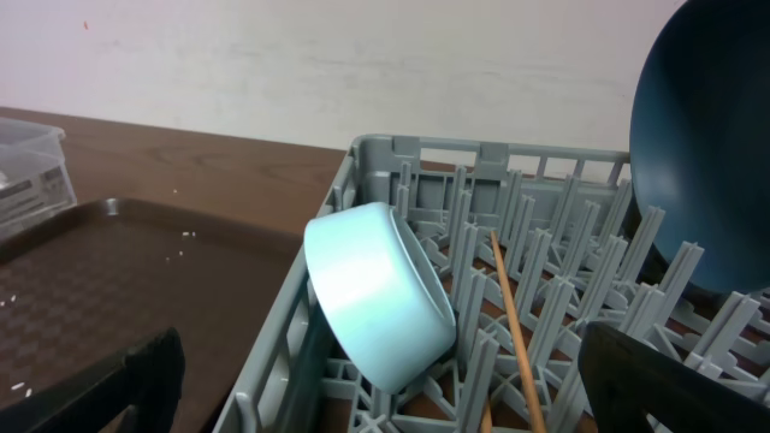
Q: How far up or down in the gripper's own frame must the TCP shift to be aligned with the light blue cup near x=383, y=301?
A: down: 0.050 m
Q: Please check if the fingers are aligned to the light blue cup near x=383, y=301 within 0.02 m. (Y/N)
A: N
